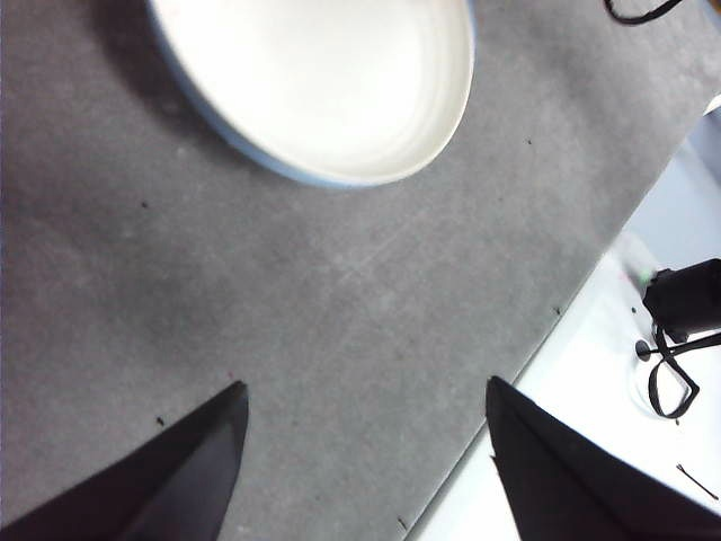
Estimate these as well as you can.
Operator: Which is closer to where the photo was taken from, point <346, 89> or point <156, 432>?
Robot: Point <156, 432>, I think.
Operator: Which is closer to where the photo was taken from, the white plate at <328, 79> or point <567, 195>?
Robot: The white plate at <328, 79> is closer to the camera.
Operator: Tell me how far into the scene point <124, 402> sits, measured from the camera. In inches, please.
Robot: 10.4 inches.
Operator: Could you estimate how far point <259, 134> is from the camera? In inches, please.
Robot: It's roughly 12.6 inches from the lens.
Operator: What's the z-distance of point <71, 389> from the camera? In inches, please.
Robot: 10.0 inches or so.
